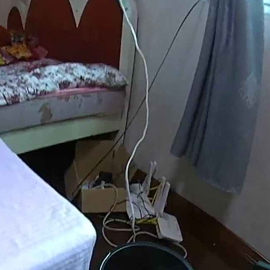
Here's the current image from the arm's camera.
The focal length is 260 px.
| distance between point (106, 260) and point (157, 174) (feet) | 2.4 |
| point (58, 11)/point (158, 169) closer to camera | point (158, 169) |
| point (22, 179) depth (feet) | 1.4 |
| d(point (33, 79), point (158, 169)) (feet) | 2.3 |
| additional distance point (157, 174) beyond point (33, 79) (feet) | 1.2 |
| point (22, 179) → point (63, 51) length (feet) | 3.9 |
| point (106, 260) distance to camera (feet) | 1.7 |
